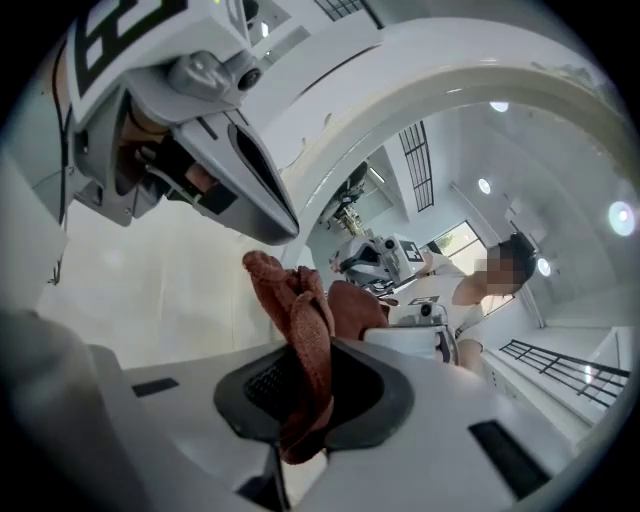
<question>I want to know how far the spot at (410, 265) is from the camera. (in metres)</question>
<answer>0.240</answer>
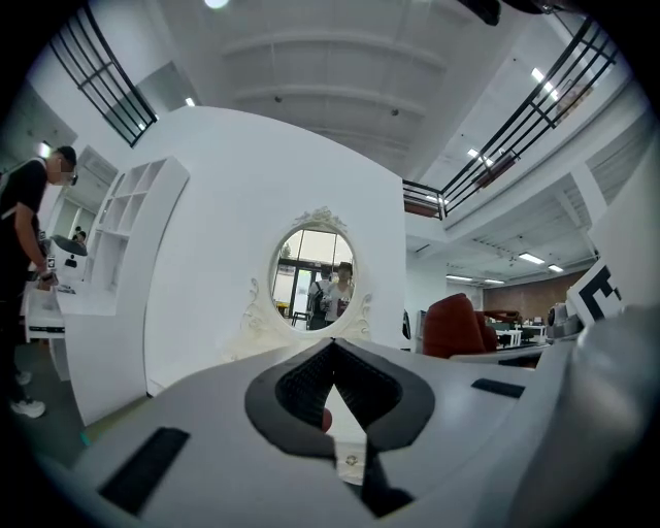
<question>I want to know how far the spot at (387, 224) is from the camera. (in metres)</question>
<answer>0.880</answer>
